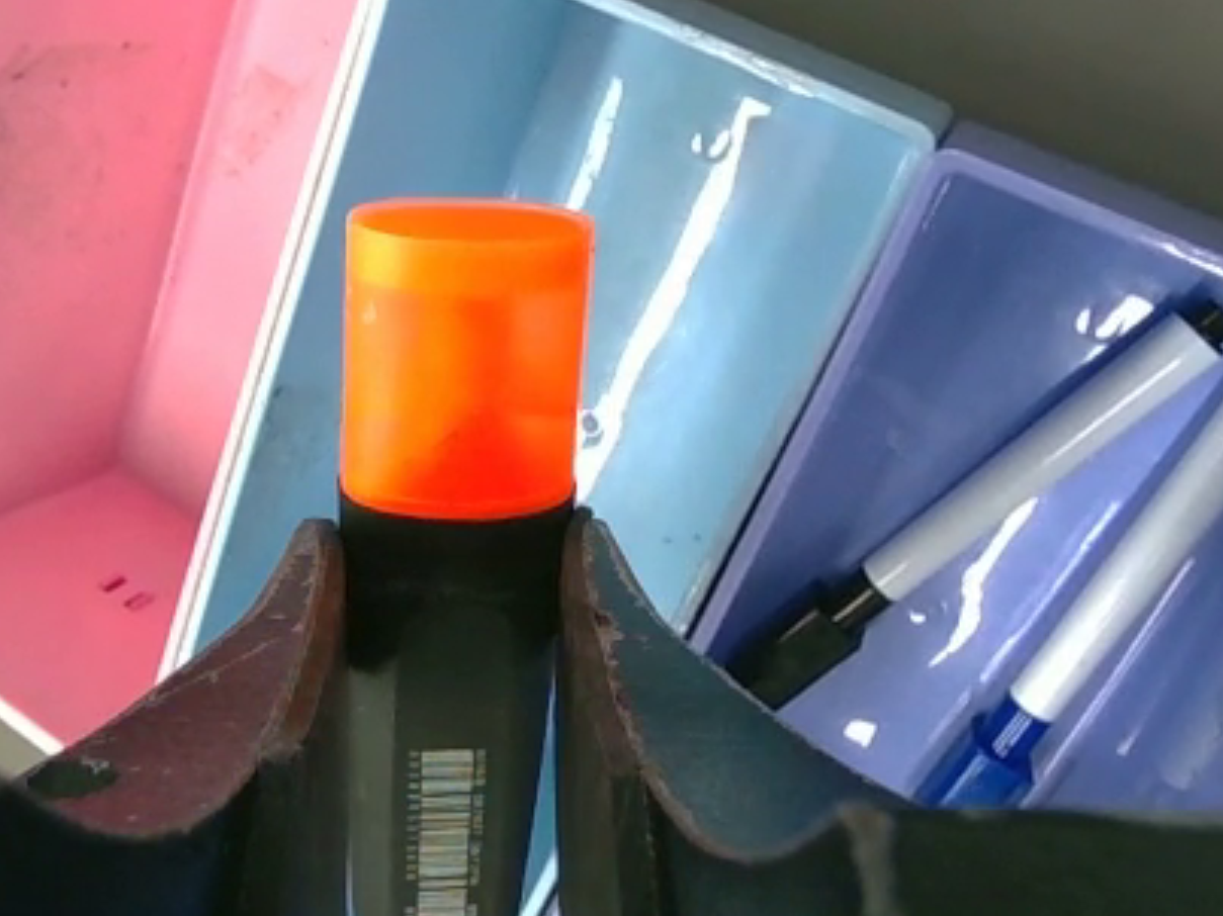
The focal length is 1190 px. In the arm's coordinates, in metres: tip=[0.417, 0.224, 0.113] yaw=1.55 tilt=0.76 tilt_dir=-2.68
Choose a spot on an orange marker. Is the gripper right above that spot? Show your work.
Orange marker: pixel (468, 289)
Going straight down, the gripper lands at: (661, 395)
Offset right in the picture ≈ 0.010 m, after correcting for the viewing angle (in raw pixels, the point is left of the landing spot)
Offset up in the picture ≈ 0.035 m
Picture right, in the arm's axes = (cos(yaw), sin(yaw)) = (cos(1.55), sin(1.55)) = (0.021, 1.000)
Picture up, in the arm's axes = (-sin(yaw), cos(yaw)) = (-1.000, 0.021)
Move = offset right · picture right + offset up · picture up = 0.010 · (0.021, 1.000) + 0.035 · (-1.000, 0.021) = (-0.035, 0.011) m
Goal = tip + move = (0.417, 0.224) + (-0.035, 0.011) = (0.382, 0.235) m
Distance to move = √((-0.035)² + 0.011²) = 0.037 m
Lined up (within 0.02 m)? 0.037 ≥ 0.02, so no
